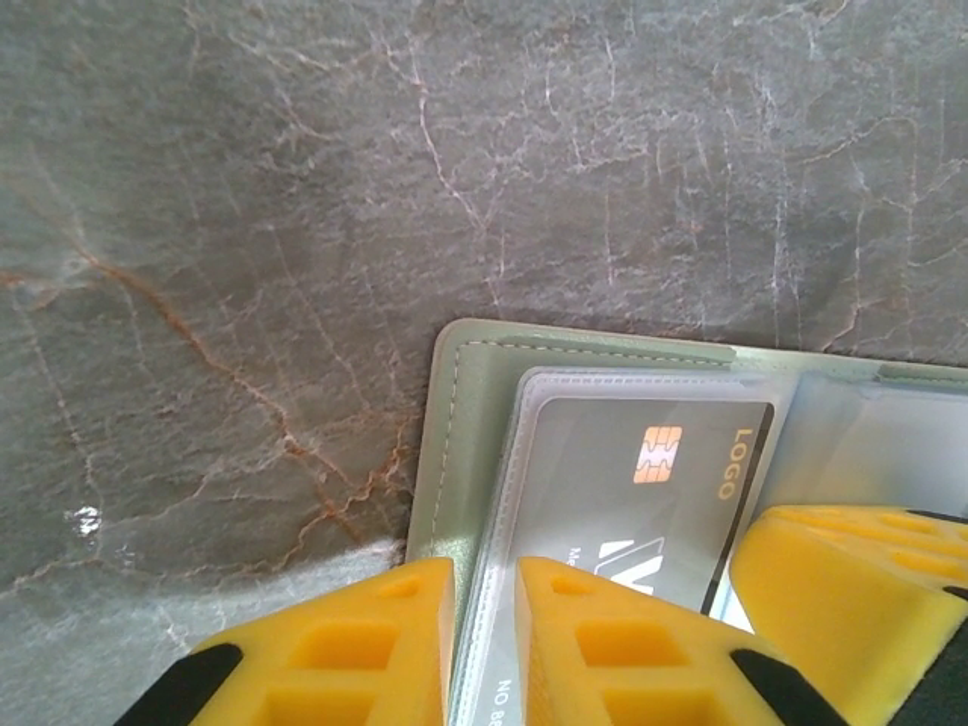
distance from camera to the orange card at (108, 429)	can't see any orange card
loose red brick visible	false
pixel of the card holder	(449, 409)
